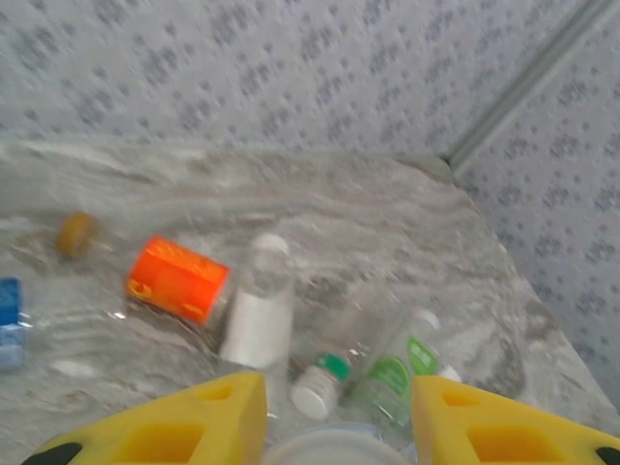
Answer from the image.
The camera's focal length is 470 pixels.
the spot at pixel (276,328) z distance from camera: 42.4 centimetres
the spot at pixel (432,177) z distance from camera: 82.4 centimetres
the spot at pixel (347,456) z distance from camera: 8.2 centimetres
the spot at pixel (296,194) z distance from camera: 63.3 centimetres
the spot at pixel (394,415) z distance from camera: 43.8 centimetres
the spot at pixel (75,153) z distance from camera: 51.3 centimetres
